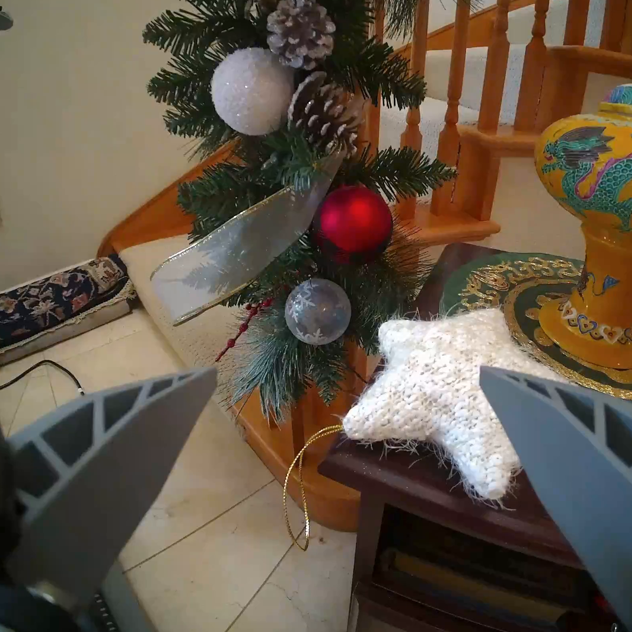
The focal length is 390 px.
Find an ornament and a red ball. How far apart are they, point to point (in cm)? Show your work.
Ornament: pixel (250, 86), depth ≈ 28.7 cm
Red ball: pixel (353, 226), depth ≈ 35.9 cm
Offset across the image ≈ 12.7 cm
Depth offset = 35.9 − 28.7 = 7.2 cm
Total distance = √(offset across the image² + depth offset²) = √(12.7² + 7.2²) = 14.6 cm
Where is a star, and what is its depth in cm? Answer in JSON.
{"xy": [428, 396], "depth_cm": 18.5}
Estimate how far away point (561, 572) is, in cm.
23.4
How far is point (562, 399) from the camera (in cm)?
8.4
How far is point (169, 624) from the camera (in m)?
0.586
